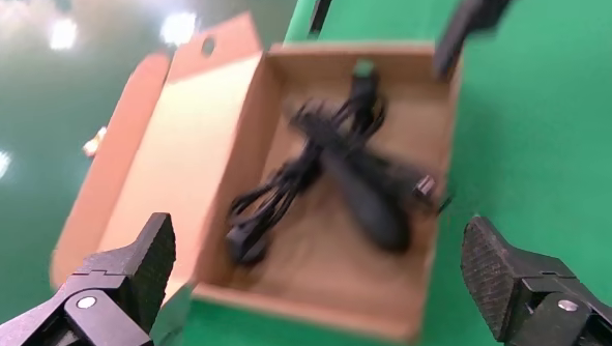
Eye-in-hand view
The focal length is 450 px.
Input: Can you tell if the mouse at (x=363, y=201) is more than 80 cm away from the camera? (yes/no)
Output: No
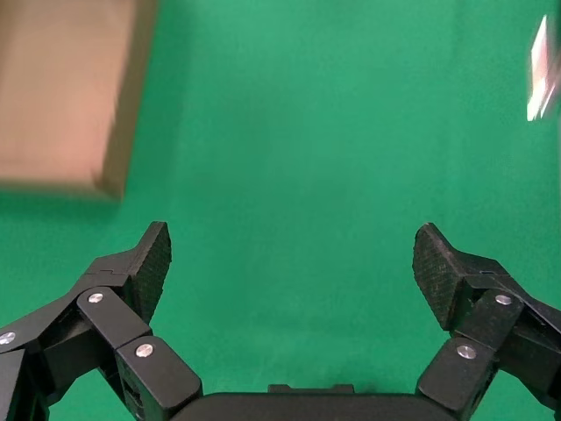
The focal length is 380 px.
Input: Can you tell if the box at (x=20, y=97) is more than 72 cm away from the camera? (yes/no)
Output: No
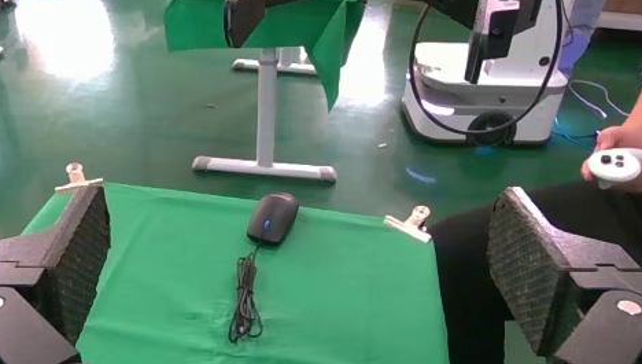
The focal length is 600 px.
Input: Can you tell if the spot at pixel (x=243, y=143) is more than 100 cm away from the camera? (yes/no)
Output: Yes
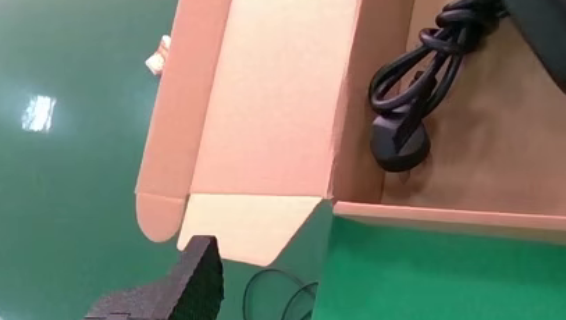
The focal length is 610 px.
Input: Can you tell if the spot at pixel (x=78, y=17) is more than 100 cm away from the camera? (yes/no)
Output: No
